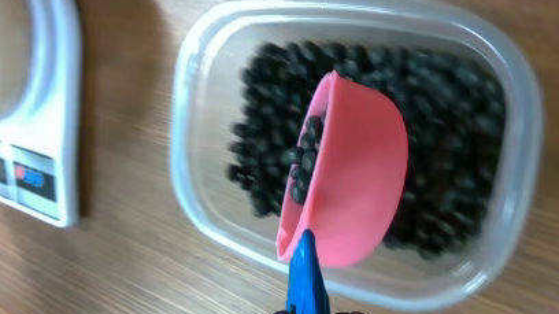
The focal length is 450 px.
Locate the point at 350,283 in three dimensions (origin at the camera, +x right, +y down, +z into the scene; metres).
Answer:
(0.030, 0.052, 0.181)

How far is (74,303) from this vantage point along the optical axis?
1.363 feet

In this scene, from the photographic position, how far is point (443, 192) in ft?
0.601

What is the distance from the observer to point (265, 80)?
23.5cm

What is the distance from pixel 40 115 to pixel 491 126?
1.117 feet

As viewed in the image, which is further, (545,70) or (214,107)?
(214,107)

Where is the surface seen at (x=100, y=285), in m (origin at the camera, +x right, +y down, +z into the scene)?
(-0.151, 0.110, 0.392)

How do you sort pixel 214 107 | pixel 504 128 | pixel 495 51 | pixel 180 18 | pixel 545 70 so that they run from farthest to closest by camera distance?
pixel 180 18, pixel 214 107, pixel 545 70, pixel 504 128, pixel 495 51

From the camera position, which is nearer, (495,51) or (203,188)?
(495,51)

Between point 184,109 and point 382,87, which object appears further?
point 184,109

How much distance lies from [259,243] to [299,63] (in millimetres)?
90

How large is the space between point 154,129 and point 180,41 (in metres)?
0.068

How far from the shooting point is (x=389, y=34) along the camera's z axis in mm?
191

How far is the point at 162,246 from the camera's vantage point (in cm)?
34.6

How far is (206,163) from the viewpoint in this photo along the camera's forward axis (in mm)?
233

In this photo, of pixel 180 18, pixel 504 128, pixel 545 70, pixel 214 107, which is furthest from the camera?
pixel 180 18

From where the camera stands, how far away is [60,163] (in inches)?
14.54

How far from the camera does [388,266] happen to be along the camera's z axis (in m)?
0.204

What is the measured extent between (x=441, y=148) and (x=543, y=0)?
0.285 ft

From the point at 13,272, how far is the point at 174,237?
23.6 centimetres

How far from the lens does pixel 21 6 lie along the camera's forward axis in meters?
0.330

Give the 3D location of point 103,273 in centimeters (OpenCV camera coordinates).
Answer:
(-14.7, 9.9, 38.8)

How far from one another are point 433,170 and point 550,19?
0.090 meters
